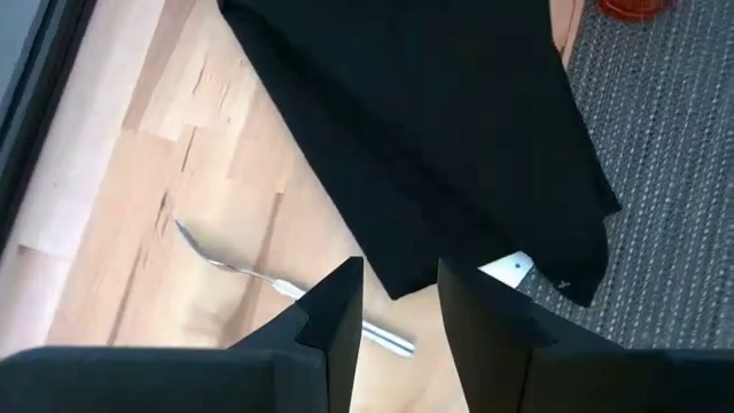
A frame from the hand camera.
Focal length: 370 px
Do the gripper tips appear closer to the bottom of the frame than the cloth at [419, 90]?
Yes.
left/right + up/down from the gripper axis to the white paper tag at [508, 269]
Right 82 millimetres, down 66 millimetres.
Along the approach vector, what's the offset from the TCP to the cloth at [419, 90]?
174 millimetres.
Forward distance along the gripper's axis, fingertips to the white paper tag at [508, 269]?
123 millimetres.
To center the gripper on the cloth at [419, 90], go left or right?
Right.
